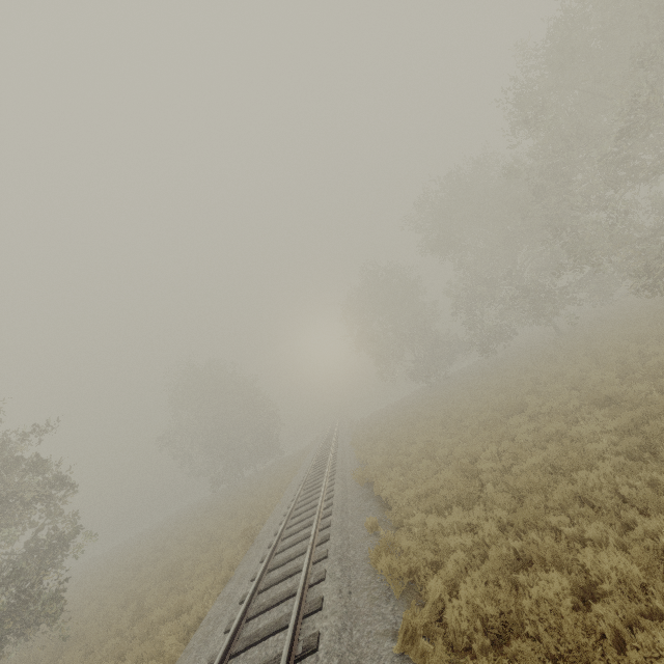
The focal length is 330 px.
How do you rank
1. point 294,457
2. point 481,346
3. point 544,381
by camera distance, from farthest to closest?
point 294,457, point 481,346, point 544,381

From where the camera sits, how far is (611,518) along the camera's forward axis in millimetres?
5586

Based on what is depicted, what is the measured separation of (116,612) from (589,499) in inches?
722

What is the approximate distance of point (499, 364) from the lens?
31672mm

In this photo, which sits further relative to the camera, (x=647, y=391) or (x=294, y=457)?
(x=294, y=457)

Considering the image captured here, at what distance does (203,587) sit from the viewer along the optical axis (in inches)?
450

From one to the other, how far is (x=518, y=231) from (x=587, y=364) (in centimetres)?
1516

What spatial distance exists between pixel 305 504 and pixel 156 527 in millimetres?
34370

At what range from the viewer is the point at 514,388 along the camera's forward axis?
18.3 meters

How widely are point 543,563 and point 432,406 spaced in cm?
2170

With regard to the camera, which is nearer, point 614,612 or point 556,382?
point 614,612

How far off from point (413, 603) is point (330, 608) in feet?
6.35

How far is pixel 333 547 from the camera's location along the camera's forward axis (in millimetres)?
9023

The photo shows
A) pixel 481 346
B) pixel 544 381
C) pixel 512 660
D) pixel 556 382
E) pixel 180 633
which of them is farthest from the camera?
pixel 481 346

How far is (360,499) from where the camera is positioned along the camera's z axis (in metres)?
12.4

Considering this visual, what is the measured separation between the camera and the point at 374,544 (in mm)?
8523

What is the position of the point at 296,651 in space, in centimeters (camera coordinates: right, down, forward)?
(-60, 533, 555)

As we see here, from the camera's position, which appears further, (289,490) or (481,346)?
(481,346)

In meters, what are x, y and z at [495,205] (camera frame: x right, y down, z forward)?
(13.57, -10.47, 27.56)

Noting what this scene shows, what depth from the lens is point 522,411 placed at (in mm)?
14039

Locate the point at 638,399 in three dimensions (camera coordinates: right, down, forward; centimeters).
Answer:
(841, 186, 911)

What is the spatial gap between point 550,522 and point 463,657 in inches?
122
